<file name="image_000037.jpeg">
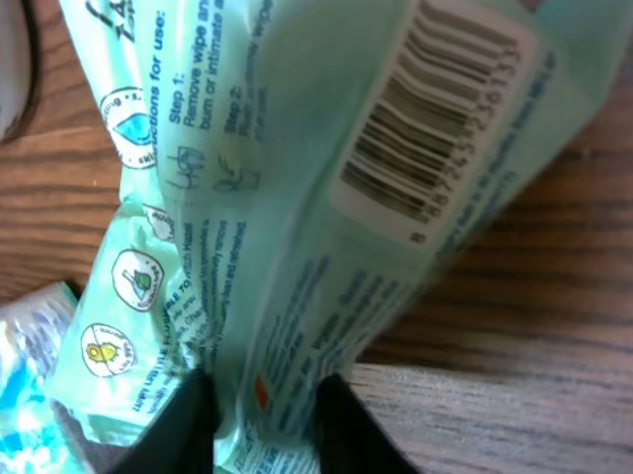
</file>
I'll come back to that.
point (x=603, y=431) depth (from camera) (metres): 0.093
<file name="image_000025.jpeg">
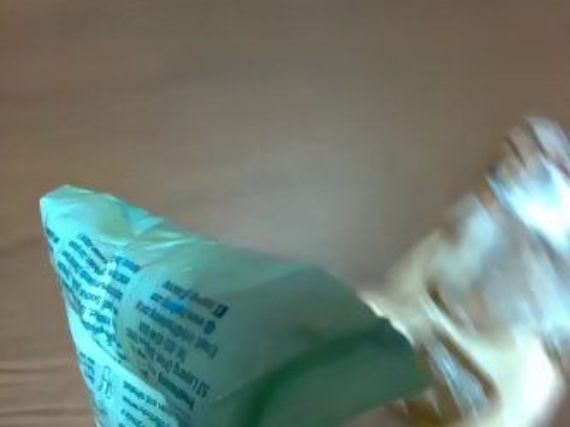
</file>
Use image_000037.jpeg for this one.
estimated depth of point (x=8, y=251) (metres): 0.140
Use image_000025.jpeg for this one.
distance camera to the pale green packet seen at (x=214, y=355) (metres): 0.075
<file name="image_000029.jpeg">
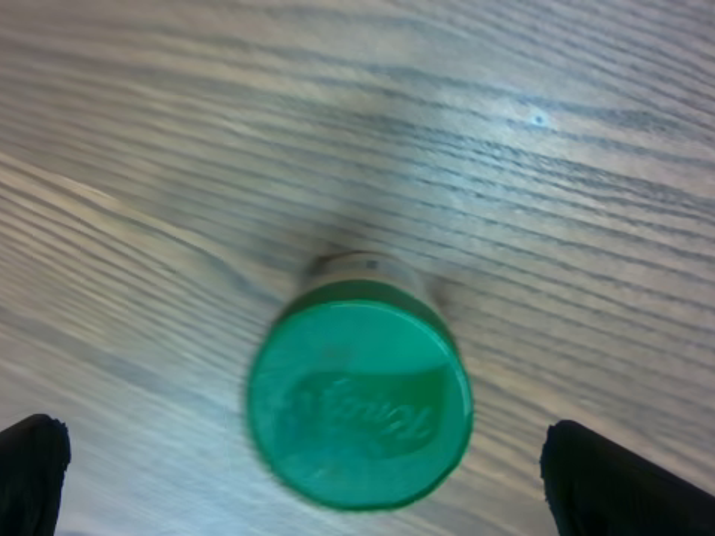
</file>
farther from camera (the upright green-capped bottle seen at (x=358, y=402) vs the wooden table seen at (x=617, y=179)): wooden table
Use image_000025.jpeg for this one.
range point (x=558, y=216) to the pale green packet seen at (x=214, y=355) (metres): 0.372
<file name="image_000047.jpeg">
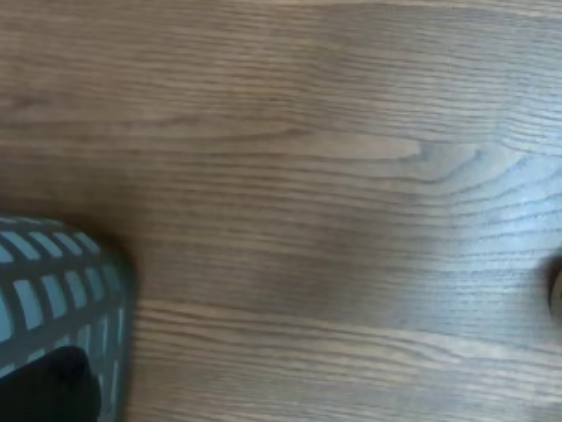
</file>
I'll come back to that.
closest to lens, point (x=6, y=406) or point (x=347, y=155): point (x=6, y=406)
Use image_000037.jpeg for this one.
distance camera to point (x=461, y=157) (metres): 0.072
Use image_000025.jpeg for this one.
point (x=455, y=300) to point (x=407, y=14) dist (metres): 0.226
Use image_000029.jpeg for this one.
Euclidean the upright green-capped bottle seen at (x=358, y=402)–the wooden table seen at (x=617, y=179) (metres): 0.147
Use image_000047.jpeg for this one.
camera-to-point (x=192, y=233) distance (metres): 0.411
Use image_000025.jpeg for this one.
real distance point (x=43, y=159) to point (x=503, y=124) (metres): 0.356
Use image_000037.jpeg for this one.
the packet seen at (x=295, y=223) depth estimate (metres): 0.076
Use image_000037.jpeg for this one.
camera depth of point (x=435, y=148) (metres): 0.071
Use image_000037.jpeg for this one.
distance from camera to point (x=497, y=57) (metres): 0.067
